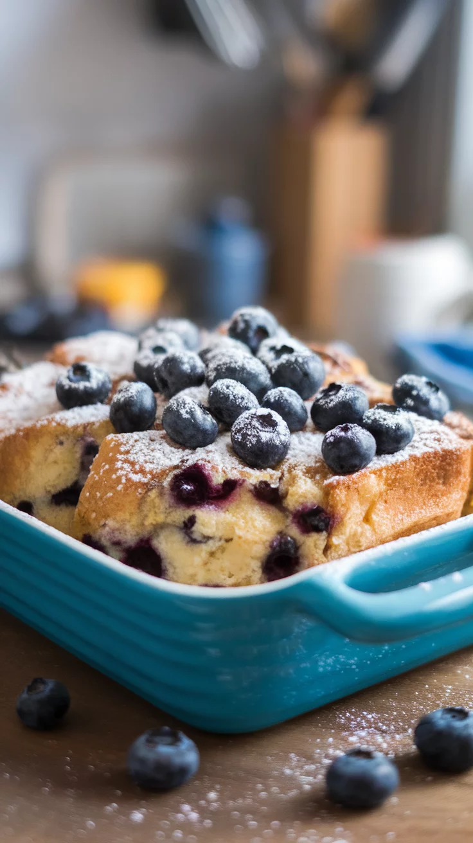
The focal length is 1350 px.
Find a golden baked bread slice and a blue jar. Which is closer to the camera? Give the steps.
Golden baked bread slice: pixel (263, 505), depth ≈ 34.0 cm
Blue jar: pixel (225, 264), depth ≈ 101.1 cm
Comparison: 34.0 < 101.1
Closer to the camera: golden baked bread slice
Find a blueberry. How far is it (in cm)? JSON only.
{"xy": [362, 779], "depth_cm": 29.7}
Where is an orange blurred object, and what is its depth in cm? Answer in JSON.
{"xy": [122, 289], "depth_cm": 97.4}
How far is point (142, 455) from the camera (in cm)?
34.9
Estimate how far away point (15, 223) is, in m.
1.152
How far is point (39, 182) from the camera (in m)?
1.155
